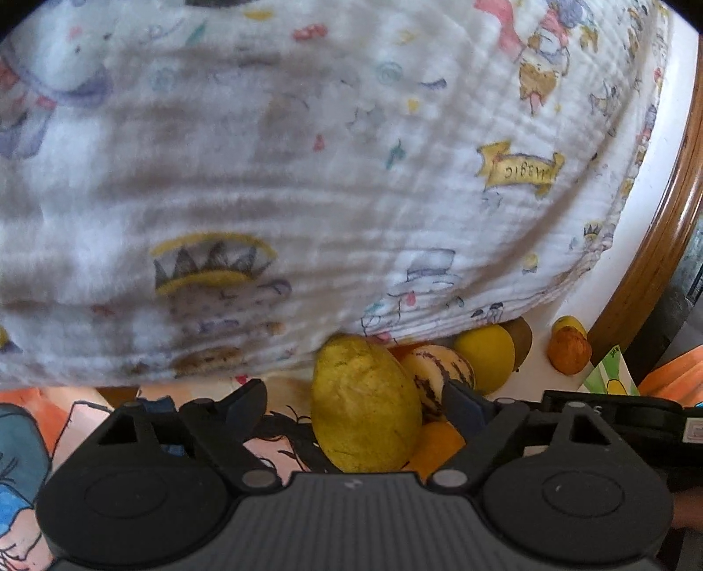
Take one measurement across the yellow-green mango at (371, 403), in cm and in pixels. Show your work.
Physical size ≈ 5.2 cm
Opposite edges: (310, 403), (421, 403)
Size in the image = 421 - 310 = 111 px
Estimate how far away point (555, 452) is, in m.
0.060
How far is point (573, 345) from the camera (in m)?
0.351
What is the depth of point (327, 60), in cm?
6.2
